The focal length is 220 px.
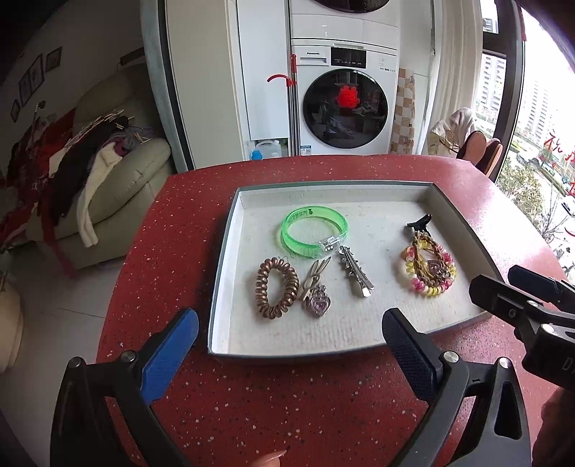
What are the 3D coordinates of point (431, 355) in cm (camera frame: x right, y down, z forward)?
(5.5, 4.2, 6.5)

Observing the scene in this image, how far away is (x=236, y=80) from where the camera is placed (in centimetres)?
72.7

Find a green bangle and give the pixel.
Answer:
(313, 231)

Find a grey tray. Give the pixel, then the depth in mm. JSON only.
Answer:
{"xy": [223, 251], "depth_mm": 203}

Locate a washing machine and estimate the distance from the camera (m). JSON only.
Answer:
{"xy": [345, 103], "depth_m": 1.000}

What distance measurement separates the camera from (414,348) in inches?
2.89

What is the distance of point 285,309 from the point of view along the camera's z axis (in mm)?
177

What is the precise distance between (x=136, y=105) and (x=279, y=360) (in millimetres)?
1428

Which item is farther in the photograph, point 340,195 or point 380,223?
point 340,195

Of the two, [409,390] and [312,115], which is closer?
[409,390]

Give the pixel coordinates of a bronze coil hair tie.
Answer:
(277, 293)

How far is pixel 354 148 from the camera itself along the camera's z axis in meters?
1.198

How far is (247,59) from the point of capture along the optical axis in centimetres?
82.6

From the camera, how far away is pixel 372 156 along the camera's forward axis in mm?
415

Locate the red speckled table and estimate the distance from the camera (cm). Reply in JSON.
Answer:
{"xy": [288, 413], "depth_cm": 13.1}

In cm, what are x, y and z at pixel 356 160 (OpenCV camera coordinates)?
(13.0, -16.7, 39.9)

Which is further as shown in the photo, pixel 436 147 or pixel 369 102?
pixel 369 102

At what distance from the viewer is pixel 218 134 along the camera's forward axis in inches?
33.78

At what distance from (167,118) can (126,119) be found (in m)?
0.291

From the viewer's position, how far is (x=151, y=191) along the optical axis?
735 millimetres

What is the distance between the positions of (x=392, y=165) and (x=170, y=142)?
96.6 cm

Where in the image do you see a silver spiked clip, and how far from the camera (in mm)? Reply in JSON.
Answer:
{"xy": [354, 271], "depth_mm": 208}

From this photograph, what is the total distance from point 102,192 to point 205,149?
0.505 metres
